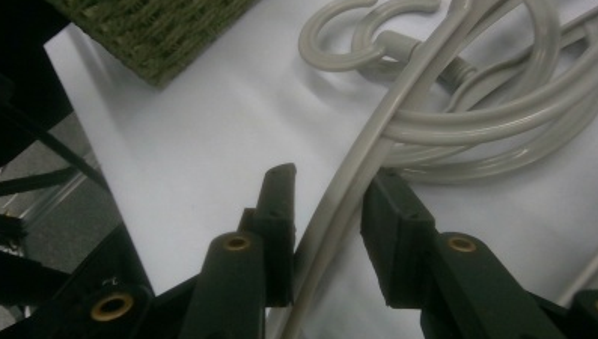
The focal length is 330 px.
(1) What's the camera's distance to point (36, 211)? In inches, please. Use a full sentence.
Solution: The range from the camera to point (36, 211) is 50.4 inches.
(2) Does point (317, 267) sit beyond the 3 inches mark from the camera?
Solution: yes
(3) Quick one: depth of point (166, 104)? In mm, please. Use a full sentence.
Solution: In this image, the depth of point (166, 104) is roughly 252 millimetres.
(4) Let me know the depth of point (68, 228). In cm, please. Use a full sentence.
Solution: The camera is separated from point (68, 228) by 119.0 centimetres.
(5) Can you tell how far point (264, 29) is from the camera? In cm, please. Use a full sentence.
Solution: The range from the camera to point (264, 29) is 24.5 centimetres.
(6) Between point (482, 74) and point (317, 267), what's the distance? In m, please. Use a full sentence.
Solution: Point (317, 267) lies at a distance from point (482, 74) of about 0.131 metres.
